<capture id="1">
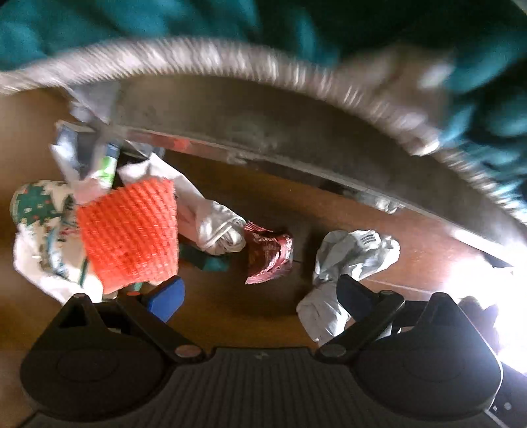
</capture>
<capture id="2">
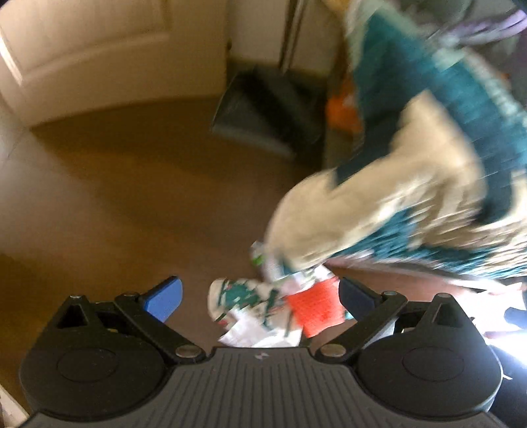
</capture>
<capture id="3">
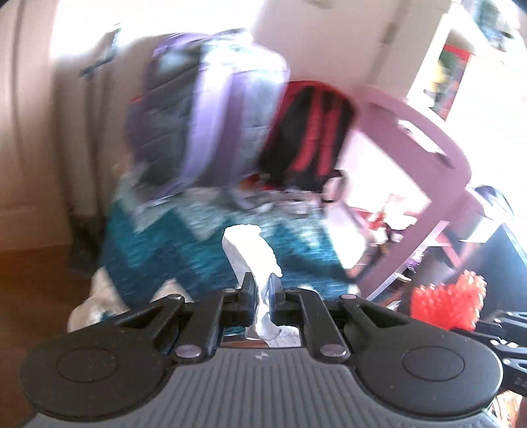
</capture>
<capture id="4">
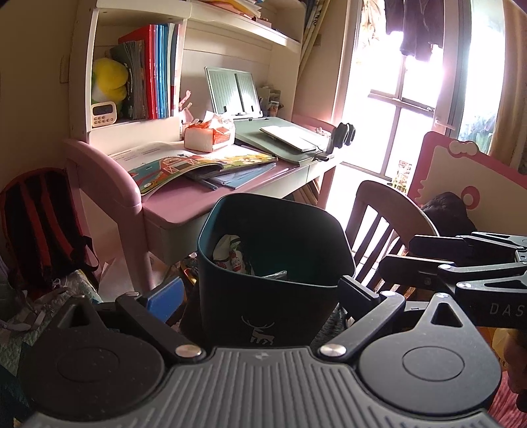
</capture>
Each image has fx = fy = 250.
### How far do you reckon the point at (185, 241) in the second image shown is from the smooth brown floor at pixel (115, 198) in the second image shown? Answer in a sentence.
A string stretched from the point at (185, 241) in the second image shown to the smooth brown floor at pixel (115, 198) in the second image shown would measure 20.6 cm.

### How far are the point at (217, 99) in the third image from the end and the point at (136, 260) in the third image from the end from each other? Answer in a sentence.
Going straight from the point at (217, 99) in the third image from the end to the point at (136, 260) in the third image from the end covers 45.8 cm.

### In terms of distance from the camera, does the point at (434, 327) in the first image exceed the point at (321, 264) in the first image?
no

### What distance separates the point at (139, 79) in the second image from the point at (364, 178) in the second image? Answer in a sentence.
The Euclidean distance from the point at (139, 79) in the second image to the point at (364, 178) in the second image measures 62.0 cm.

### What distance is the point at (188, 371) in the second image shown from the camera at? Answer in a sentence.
Along the camera's viewing axis, the point at (188, 371) in the second image shown is 4.9 cm out.

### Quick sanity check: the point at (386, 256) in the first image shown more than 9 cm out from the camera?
yes

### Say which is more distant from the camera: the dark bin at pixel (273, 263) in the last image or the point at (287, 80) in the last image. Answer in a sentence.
Comparing the point at (287, 80) in the last image and the dark bin at pixel (273, 263) in the last image, the more distant object is the point at (287, 80) in the last image.

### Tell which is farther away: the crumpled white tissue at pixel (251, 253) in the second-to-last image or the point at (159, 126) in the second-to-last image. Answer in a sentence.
Between the crumpled white tissue at pixel (251, 253) in the second-to-last image and the point at (159, 126) in the second-to-last image, the object deeper in the scene is the point at (159, 126) in the second-to-last image.

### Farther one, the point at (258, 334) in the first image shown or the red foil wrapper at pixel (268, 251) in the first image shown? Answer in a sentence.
Of the point at (258, 334) in the first image shown and the red foil wrapper at pixel (268, 251) in the first image shown, the one farther from the camera is the point at (258, 334) in the first image shown.

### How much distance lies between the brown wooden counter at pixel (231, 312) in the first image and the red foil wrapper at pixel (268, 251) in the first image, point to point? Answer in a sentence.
The estimated distance from the red foil wrapper at pixel (268, 251) in the first image to the brown wooden counter at pixel (231, 312) in the first image is 8.2 cm.

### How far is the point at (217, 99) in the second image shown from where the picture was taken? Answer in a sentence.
From the lens, the point at (217, 99) in the second image shown is about 61.5 cm away.

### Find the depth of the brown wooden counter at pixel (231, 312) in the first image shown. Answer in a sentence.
The brown wooden counter at pixel (231, 312) in the first image shown is at a depth of 23.1 cm.

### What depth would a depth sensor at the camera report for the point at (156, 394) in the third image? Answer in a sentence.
The depth at the point at (156, 394) in the third image is 4.1 cm.

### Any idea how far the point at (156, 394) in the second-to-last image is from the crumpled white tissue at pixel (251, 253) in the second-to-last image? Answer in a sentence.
In the real scene, the point at (156, 394) in the second-to-last image and the crumpled white tissue at pixel (251, 253) in the second-to-last image are separated by 9.4 cm, point to point.

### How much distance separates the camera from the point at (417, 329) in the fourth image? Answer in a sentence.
The point at (417, 329) in the fourth image sits 6.0 cm from the camera.

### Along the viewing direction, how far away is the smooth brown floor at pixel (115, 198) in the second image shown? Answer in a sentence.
From the lens, the smooth brown floor at pixel (115, 198) in the second image shown is about 49.7 cm away.

